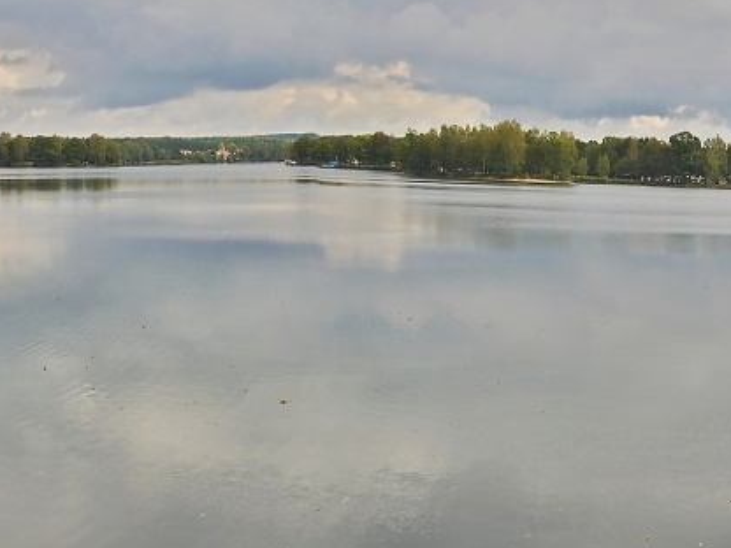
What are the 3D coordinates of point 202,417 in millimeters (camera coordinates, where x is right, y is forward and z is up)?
(-2044, 14909, -1784)

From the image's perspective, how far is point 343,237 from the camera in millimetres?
45048

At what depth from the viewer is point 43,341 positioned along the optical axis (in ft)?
65.7

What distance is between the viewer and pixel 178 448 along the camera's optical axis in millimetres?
13420

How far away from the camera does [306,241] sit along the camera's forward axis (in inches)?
1696

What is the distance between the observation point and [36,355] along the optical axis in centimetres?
1870

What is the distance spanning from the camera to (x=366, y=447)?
13675 mm

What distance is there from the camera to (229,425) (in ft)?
47.5

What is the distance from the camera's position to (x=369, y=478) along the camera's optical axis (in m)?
12.4

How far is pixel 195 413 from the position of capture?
594 inches
